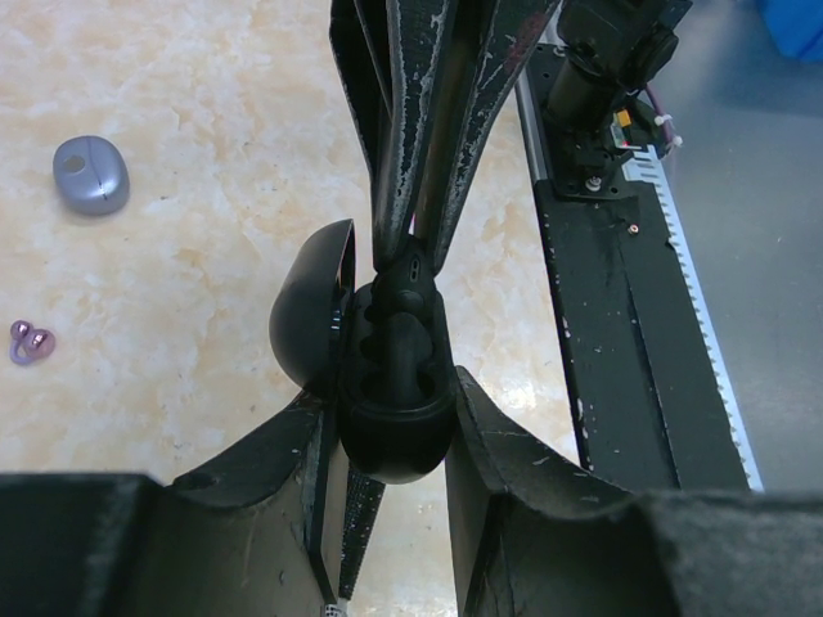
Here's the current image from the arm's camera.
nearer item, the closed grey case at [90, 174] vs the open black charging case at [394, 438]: open black charging case
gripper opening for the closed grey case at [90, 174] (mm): 46
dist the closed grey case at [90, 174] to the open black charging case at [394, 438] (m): 0.380
